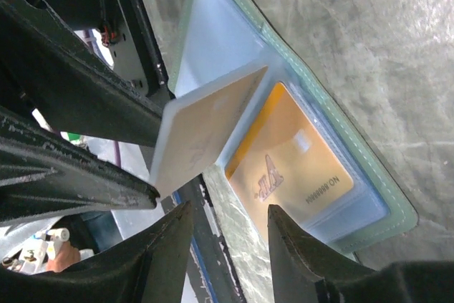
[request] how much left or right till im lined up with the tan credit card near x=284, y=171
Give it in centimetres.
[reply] The lateral offset of the tan credit card near x=284, y=171 from the gripper fingertips is 2.7 cm right.
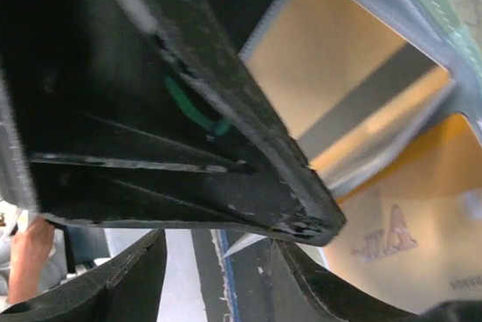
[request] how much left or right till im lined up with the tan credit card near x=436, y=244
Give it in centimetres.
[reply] The lateral offset of the tan credit card near x=436, y=244 from the gripper fingertips is 8.0 cm right.
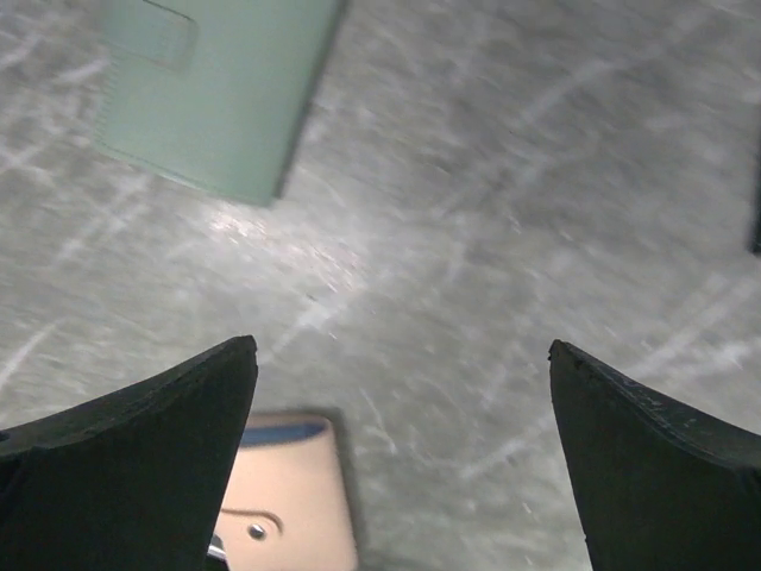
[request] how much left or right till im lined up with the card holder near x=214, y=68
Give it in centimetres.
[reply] The lateral offset of the card holder near x=214, y=68 from the gripper fingertips is 8.5 cm left.
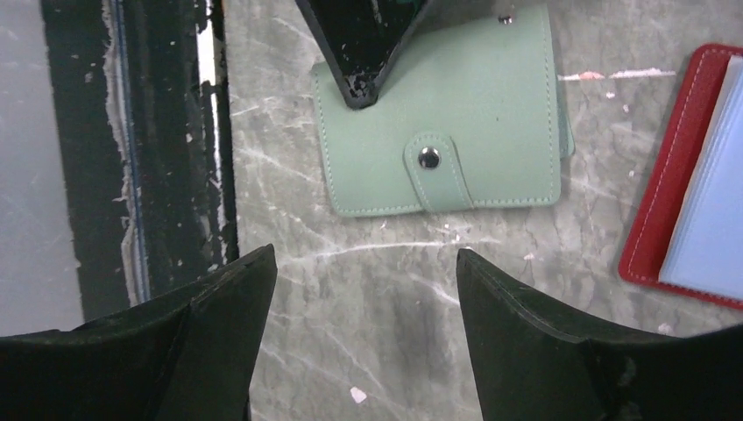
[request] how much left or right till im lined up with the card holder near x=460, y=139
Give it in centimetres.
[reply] The lateral offset of the card holder near x=460, y=139 from the gripper fingertips is 4.1 cm right.
